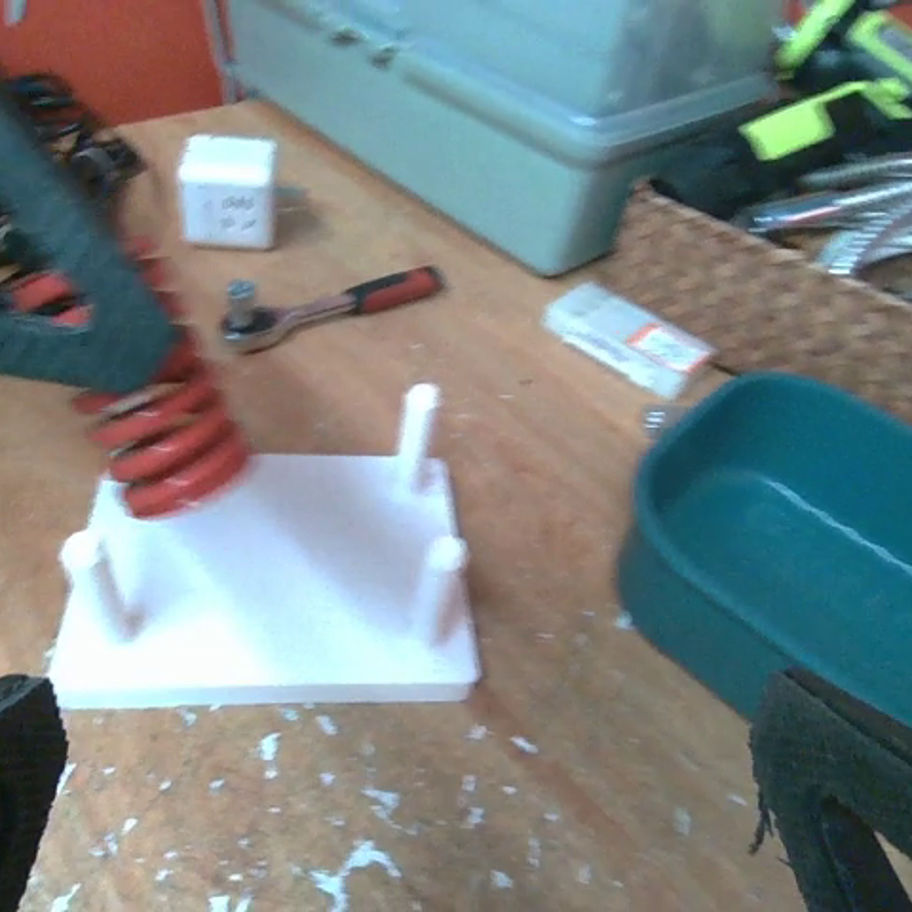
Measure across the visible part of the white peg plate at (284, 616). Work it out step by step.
Physical span ~ 13.0 cm
Edge pixels: (67, 579), (462, 540)
Span in pixels = sqrt((462 - 67)**2 + (579 - 540)**2) = 397 px
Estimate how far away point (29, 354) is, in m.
0.121
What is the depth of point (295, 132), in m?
0.644
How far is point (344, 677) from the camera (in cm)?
27.8
